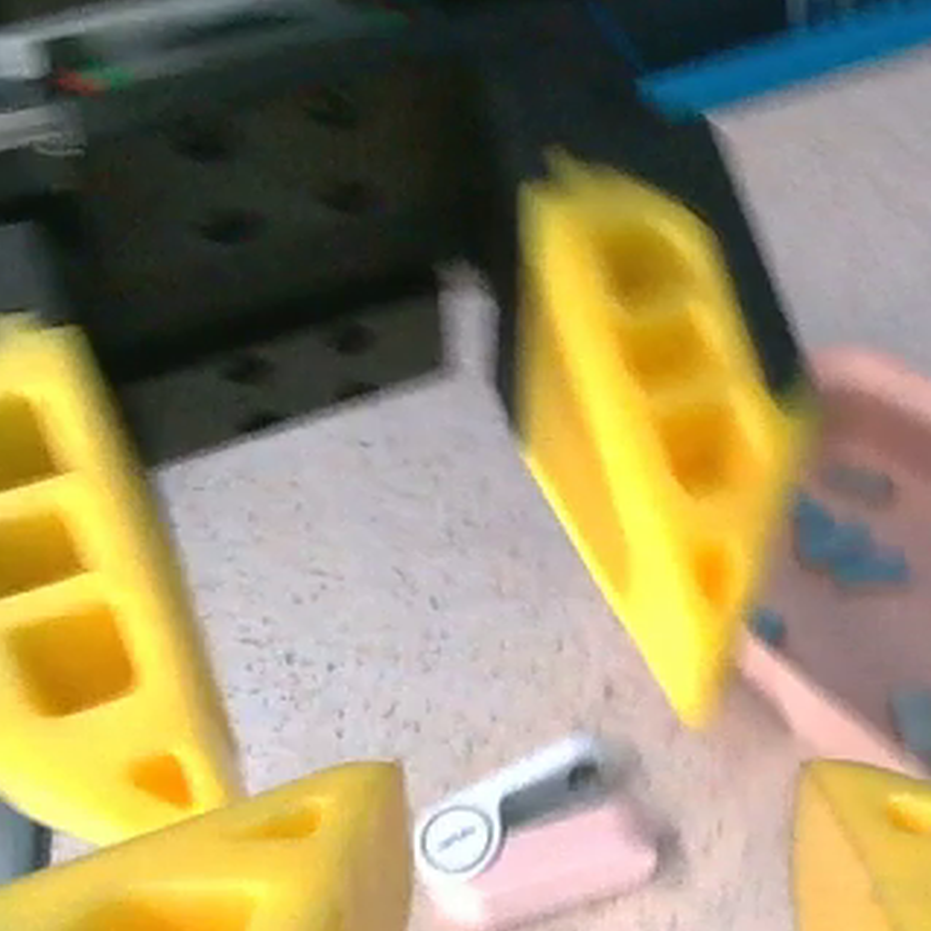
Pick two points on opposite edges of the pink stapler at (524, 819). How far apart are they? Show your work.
Real span ≈ 4.4 cm
Opposite edges: (499, 769), (570, 910)
Span in pixels = √((570 − 499)² + (910 − 769)²) = 158 px
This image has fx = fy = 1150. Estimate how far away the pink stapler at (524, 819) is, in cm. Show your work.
Depth = focal length × real span ÷ span in pixels = 1150 × 4.4 ÷ 158 = 32.0 cm
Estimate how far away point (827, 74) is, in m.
0.776
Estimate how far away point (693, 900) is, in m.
0.328
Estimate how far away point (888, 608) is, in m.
0.395
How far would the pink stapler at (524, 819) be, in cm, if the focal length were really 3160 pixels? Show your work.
Depth = focal length × real span ÷ span in pixels = 3160 × 4.4 ÷ 158 = 88.0 cm
